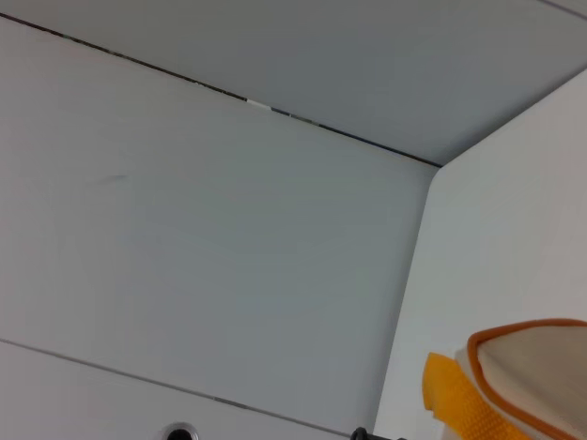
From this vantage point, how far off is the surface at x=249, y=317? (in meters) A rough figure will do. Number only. 0.77
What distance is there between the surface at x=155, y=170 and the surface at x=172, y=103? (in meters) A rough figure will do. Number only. 0.10
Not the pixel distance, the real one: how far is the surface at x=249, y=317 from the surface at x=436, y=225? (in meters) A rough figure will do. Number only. 0.28
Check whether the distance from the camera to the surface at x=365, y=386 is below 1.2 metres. Yes.
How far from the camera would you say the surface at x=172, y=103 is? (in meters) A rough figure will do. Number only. 0.80
